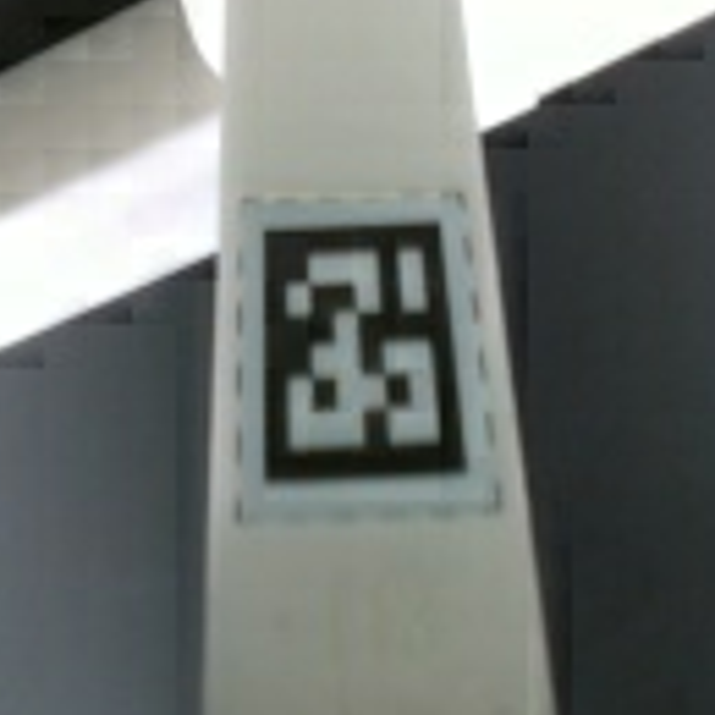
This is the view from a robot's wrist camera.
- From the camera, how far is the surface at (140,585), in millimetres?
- 294mm
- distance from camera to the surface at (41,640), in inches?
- 12.0in
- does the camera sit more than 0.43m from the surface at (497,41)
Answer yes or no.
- no
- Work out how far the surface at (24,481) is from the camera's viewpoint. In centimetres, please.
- 26.6cm
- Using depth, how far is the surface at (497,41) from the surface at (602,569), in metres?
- 0.166m
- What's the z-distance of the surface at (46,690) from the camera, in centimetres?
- 31.7cm
